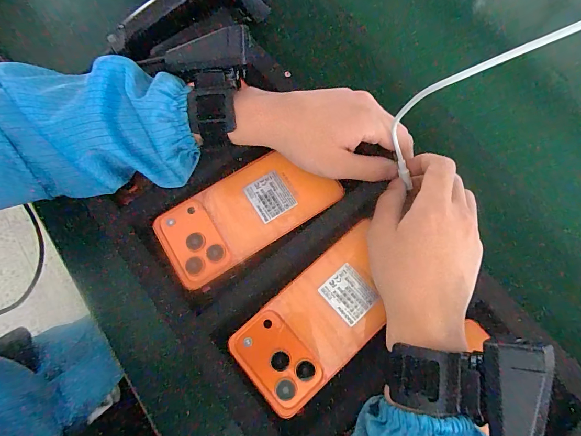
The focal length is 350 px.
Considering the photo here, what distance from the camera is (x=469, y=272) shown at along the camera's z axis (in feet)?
0.797

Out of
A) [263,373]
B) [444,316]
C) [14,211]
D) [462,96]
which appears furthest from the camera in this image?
[14,211]

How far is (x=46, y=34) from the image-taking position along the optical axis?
48.0cm

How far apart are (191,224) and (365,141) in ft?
0.541

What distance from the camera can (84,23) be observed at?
471mm

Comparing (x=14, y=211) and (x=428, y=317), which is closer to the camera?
(x=428, y=317)

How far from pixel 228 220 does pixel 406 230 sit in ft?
0.500

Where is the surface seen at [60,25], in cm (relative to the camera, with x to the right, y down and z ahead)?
(-31.3, -26.1, 47.3)

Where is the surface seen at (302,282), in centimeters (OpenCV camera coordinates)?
(1.0, 5.4, 29.3)

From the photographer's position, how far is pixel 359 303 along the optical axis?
0.286 metres

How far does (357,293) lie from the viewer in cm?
28.9

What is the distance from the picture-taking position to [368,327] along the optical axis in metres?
0.280

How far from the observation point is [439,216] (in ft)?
0.769

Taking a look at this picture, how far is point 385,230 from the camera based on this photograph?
9.97 inches

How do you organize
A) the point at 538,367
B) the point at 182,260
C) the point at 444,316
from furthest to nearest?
the point at 182,260 > the point at 444,316 > the point at 538,367

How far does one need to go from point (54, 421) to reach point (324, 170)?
381 millimetres

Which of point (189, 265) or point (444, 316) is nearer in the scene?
point (444, 316)

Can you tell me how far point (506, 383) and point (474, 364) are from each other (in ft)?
0.062

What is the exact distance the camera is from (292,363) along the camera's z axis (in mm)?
275

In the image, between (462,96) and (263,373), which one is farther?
(462,96)

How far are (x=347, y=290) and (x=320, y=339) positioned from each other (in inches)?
1.80

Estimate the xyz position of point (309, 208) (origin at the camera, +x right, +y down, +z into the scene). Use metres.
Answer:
(0.017, -0.008, 0.310)

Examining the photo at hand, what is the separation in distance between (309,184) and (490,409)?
8.20 inches
